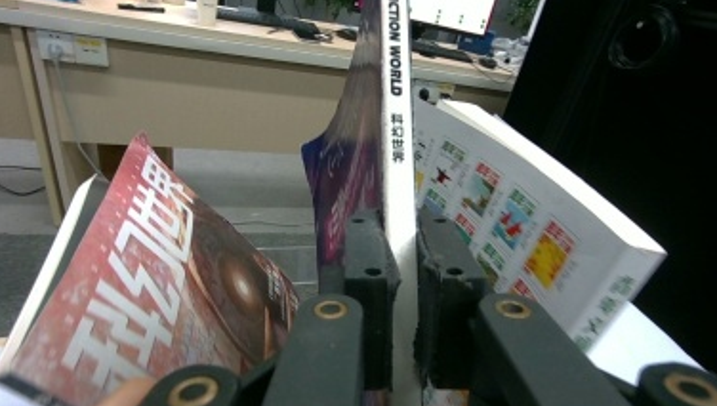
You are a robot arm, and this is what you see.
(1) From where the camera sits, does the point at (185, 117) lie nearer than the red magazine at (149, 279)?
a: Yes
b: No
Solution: b: No
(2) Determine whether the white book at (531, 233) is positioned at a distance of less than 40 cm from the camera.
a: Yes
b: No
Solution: a: Yes
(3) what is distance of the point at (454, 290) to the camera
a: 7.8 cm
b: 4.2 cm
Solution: a: 7.8 cm
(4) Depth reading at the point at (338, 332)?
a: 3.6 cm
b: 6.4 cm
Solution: b: 6.4 cm
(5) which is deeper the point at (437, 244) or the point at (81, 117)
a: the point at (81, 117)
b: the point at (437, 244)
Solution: a: the point at (81, 117)
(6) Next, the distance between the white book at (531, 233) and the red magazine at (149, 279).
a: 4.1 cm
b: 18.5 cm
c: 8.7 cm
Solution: b: 18.5 cm
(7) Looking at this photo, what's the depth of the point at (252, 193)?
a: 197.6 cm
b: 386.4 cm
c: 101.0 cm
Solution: a: 197.6 cm
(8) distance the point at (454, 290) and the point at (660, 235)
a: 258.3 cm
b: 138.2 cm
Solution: b: 138.2 cm
